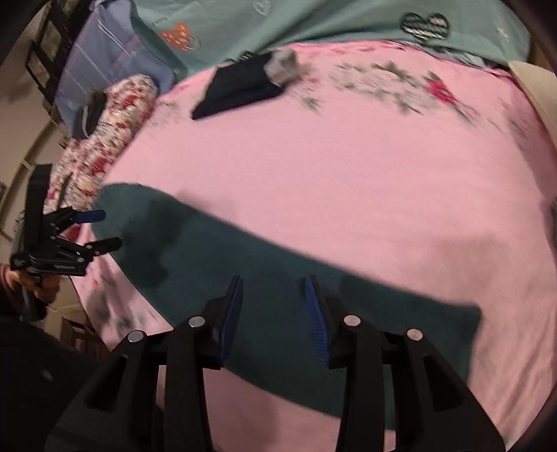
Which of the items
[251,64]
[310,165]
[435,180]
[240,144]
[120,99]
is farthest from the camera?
[120,99]

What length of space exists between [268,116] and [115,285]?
1.275 ft

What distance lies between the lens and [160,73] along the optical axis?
586 millimetres

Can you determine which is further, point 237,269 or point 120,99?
point 120,99

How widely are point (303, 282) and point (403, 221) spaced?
11.2 cm

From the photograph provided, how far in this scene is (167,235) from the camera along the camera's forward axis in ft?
0.871

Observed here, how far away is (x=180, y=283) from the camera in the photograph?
0.727ft

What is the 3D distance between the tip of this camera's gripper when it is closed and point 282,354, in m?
0.071

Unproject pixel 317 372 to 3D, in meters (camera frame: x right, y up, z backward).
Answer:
(0.032, -0.112, -0.134)

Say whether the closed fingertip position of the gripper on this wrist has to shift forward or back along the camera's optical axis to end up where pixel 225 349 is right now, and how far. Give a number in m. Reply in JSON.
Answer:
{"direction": "back", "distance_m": 0.061}

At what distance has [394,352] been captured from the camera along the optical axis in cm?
6.2

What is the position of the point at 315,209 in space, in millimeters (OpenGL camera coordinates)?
(41, 18, -218)

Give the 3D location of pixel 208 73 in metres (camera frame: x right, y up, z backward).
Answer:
(-0.228, 0.523, -0.558)

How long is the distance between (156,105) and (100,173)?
356 millimetres

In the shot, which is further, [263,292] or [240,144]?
[240,144]

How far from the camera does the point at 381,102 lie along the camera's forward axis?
265 mm

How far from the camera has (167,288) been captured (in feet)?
0.736

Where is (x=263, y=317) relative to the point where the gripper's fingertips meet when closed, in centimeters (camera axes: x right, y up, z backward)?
(-1.2, -4.2, -4.4)

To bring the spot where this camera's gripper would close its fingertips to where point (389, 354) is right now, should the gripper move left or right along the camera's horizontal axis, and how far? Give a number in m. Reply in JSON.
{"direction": "right", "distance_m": 0.042}

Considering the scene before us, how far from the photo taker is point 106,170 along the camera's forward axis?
55.3cm

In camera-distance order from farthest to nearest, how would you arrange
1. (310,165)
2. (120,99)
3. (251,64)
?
(120,99), (251,64), (310,165)

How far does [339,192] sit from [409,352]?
18.3cm

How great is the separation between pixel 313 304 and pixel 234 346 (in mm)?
112

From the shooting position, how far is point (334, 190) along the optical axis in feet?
0.726

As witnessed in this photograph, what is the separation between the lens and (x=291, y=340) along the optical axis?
0.508 ft

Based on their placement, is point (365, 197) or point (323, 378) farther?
point (365, 197)

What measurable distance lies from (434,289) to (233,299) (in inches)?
6.42
